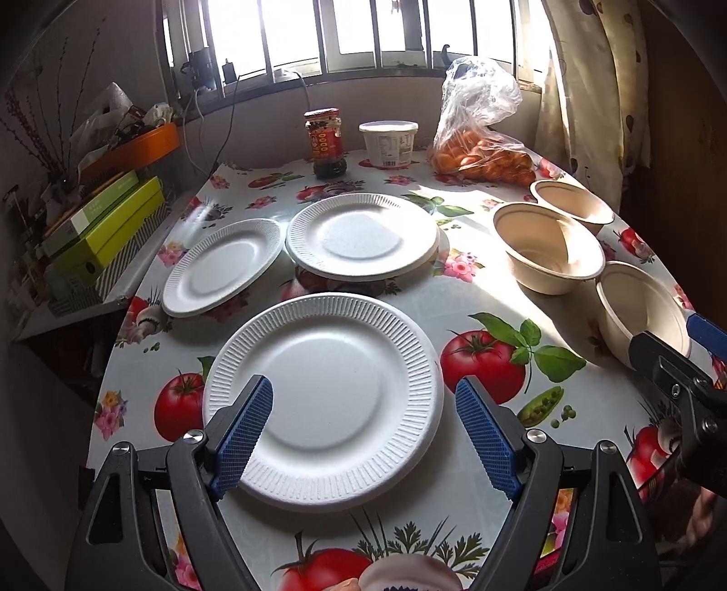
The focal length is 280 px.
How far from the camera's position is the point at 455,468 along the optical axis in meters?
0.14

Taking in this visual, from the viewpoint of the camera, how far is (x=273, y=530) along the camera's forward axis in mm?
124

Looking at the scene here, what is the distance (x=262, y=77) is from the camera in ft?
1.67

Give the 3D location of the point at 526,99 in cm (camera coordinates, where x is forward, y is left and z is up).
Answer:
(56.0, -50.2, 62.5)

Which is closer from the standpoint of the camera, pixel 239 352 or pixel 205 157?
pixel 239 352

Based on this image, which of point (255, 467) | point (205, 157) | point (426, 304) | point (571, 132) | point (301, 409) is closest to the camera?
point (255, 467)

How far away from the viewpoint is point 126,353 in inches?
9.05

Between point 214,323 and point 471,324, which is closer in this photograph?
point 471,324

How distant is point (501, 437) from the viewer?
7.1 centimetres

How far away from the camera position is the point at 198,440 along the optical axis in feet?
0.22

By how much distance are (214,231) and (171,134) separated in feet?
1.34

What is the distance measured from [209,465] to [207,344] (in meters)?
0.20

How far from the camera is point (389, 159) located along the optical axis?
1.627 ft

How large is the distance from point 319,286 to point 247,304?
3.01 inches

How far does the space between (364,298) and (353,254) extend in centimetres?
7.9

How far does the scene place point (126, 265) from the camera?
0.39 meters

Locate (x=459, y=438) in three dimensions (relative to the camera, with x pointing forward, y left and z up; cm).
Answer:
(15.8, -6.3, -8.6)

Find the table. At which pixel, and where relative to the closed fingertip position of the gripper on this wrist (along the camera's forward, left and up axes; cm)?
(453,291), offset (12.0, -8.6, 4.7)
